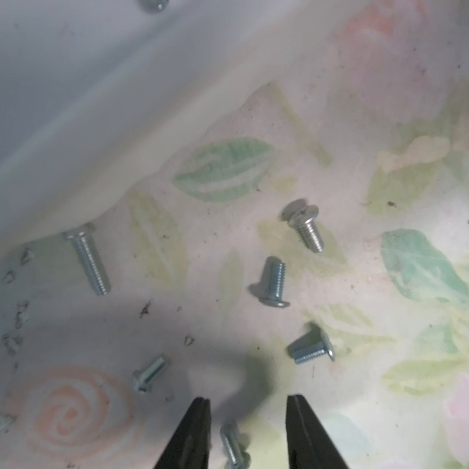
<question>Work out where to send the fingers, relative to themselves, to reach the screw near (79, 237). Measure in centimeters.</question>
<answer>Left by 5.9 cm, then up by 5.1 cm, then forward by 2.0 cm</answer>
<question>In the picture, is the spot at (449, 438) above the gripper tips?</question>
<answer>No</answer>
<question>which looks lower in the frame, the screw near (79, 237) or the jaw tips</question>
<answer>The jaw tips</answer>
